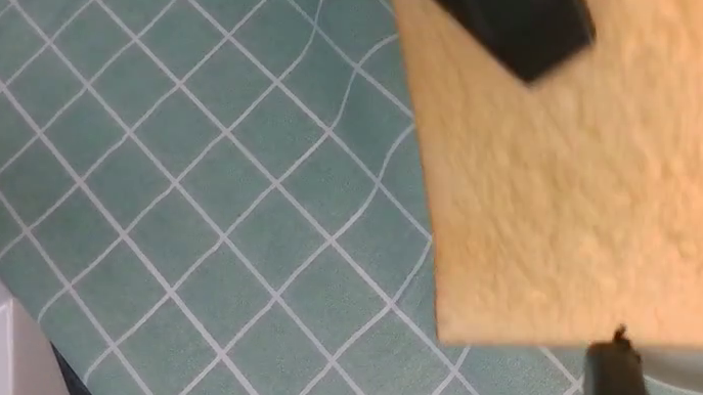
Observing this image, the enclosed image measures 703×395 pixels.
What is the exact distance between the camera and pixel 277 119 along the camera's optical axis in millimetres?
529

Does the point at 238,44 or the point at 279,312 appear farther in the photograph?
the point at 238,44

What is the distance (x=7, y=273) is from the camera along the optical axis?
0.560m

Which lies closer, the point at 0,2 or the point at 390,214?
the point at 390,214

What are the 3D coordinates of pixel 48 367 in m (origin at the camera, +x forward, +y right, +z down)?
(0.575, -0.179, 0.101)

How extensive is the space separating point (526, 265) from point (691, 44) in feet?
0.246

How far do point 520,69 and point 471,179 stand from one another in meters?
0.043

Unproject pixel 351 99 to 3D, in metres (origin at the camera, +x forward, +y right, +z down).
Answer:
(0.501, 0.000, -0.053)

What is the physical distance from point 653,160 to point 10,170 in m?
0.455

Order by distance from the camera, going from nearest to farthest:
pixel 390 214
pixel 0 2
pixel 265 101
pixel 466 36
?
pixel 466 36 → pixel 390 214 → pixel 265 101 → pixel 0 2

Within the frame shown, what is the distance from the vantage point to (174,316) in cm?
50.7

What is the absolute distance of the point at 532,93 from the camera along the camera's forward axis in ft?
0.762

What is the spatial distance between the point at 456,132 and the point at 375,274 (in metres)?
0.234

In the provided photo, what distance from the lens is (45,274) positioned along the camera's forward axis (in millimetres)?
548

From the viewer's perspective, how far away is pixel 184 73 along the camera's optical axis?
56.6 centimetres

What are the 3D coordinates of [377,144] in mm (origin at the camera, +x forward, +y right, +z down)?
(485, 13, -28)

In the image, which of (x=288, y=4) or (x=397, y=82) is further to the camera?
(x=288, y=4)

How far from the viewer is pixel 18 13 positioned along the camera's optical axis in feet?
2.083

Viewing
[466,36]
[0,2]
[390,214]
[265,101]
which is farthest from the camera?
[0,2]

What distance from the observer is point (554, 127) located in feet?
0.768

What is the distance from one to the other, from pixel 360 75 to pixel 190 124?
11.4cm

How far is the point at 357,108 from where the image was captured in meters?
0.498

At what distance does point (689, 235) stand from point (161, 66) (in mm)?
404
